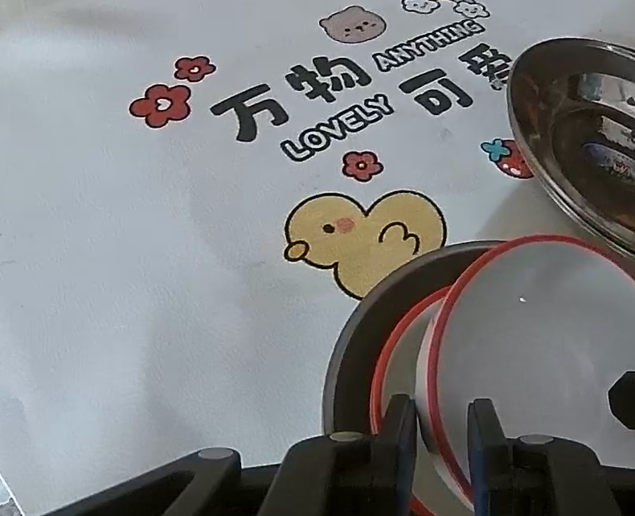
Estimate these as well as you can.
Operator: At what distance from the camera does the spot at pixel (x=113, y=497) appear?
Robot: The spot at pixel (x=113, y=497) sits about 0.084m away.
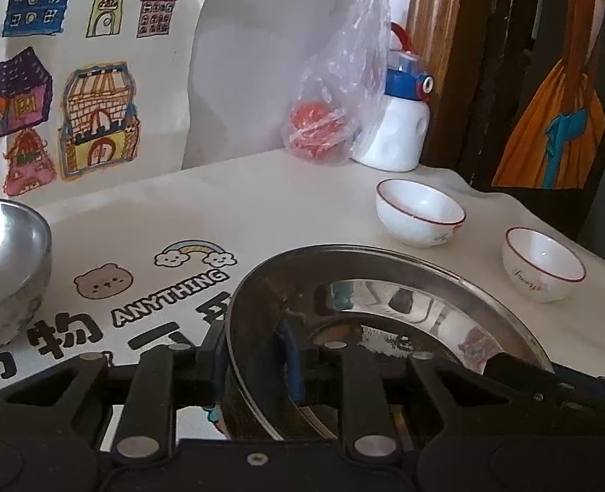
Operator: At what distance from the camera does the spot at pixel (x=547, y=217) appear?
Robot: The spot at pixel (x=547, y=217) sits about 1.092m away.
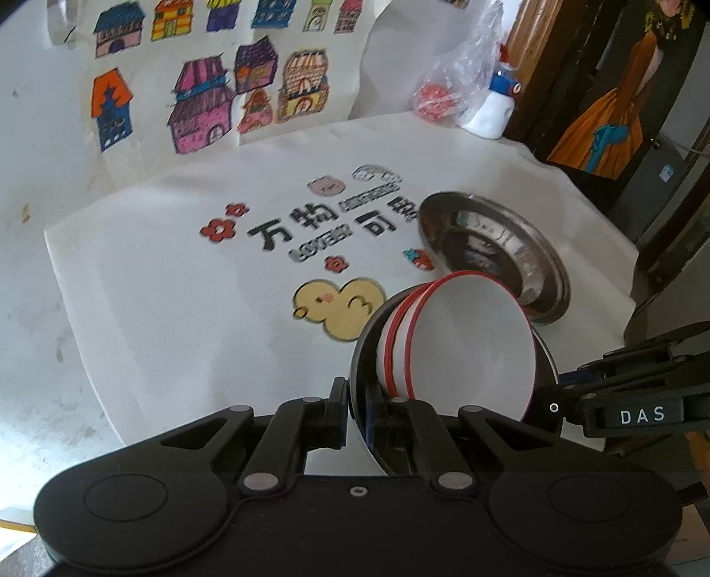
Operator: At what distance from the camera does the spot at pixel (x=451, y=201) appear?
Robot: The spot at pixel (x=451, y=201) sits about 0.318m away.
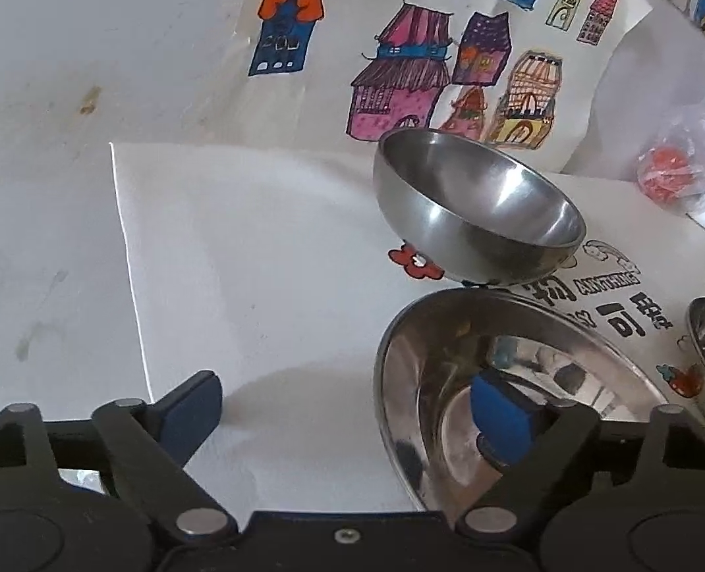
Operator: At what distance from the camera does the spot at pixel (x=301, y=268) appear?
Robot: The spot at pixel (x=301, y=268) sits about 0.242m away.
